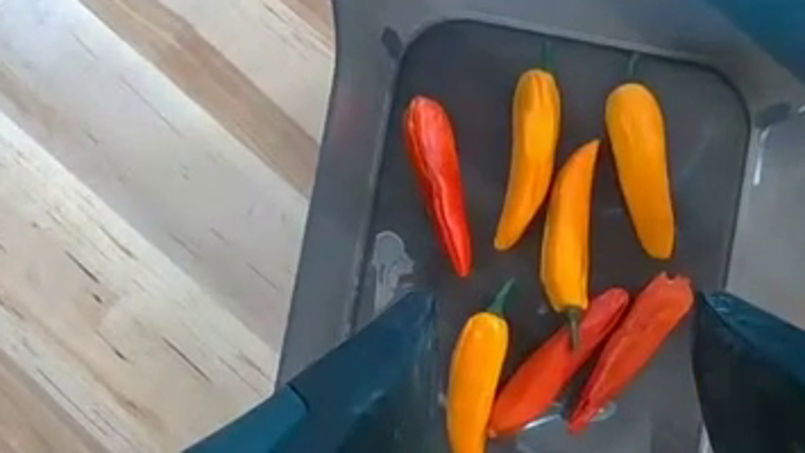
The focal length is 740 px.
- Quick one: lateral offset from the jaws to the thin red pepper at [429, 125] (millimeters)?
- left: 36 mm
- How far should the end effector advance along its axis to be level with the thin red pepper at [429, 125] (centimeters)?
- 13.0 cm
